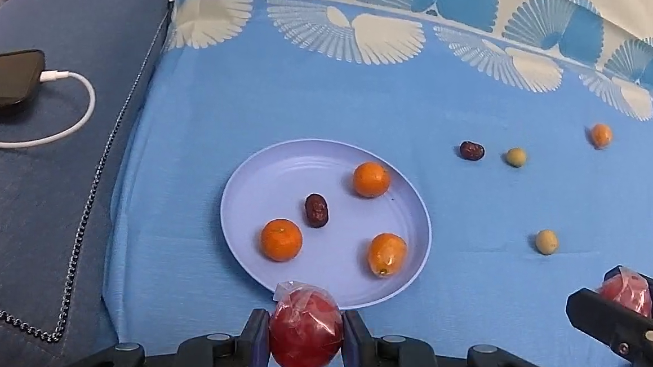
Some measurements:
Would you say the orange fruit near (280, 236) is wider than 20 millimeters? yes
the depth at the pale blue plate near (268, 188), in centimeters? Its depth is about 41.7 centimeters.
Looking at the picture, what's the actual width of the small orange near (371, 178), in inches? Approximately 1.5 inches.
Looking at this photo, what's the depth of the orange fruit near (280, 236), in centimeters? Depth: 36.1 centimeters.
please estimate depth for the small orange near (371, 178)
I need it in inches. It's roughly 16.3 inches from the lens.
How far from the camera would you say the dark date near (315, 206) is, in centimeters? Around 39.6 centimeters.
